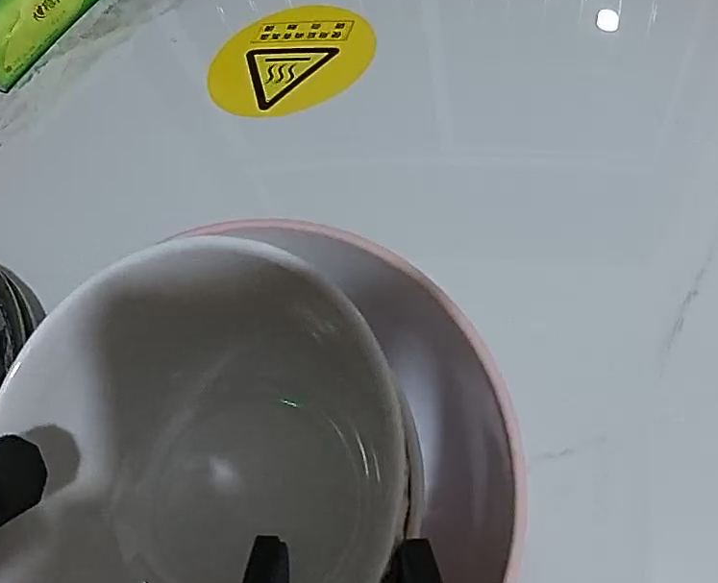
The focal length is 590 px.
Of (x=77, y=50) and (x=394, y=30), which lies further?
(x=77, y=50)

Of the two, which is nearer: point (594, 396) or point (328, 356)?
point (328, 356)

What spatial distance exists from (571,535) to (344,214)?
161 millimetres

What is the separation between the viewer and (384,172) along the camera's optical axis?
0.871 feet

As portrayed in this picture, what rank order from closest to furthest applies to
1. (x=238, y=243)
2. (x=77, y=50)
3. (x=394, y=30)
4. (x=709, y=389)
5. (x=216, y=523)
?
(x=238, y=243) < (x=216, y=523) < (x=709, y=389) < (x=394, y=30) < (x=77, y=50)

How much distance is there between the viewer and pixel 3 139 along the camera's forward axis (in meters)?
0.35

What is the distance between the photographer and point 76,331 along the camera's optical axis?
14.1cm

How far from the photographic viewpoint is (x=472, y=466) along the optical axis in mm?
126

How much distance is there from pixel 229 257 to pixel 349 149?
15.8cm

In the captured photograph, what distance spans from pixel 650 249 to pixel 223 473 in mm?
186

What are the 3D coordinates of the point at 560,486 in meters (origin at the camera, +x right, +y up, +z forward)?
(0.072, -0.066, 0.190)

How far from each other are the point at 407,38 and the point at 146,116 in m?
0.15

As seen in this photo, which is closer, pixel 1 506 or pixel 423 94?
pixel 1 506

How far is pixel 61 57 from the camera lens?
386 mm

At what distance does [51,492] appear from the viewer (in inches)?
5.38

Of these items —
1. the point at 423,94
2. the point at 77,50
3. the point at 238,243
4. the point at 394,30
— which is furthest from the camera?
the point at 77,50

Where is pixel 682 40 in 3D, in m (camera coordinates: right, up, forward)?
(0.180, 0.149, 0.277)

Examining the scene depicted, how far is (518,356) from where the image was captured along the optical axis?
21.4 cm

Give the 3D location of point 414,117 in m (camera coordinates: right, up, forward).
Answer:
(0.027, 0.085, 0.278)

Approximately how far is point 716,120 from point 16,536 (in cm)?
33.1

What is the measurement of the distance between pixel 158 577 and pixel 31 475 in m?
0.05

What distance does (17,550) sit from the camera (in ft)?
0.40

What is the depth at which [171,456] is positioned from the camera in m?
0.16
